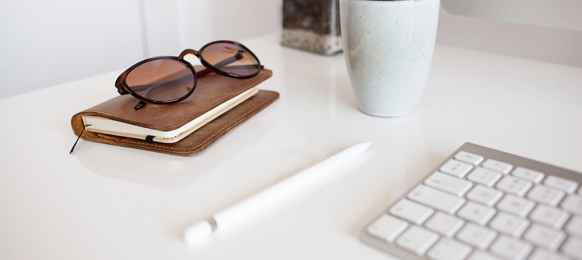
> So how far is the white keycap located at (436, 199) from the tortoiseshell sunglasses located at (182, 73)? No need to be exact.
Approximately 214 mm
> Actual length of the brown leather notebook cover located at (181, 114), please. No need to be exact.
Approximately 146 mm
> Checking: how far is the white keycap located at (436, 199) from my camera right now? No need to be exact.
Approximately 291 mm
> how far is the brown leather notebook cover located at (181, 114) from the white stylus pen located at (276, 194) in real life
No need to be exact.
Approximately 95 mm
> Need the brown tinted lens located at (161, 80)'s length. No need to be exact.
Approximately 50 mm
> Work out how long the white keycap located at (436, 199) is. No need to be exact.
Approximately 29 mm
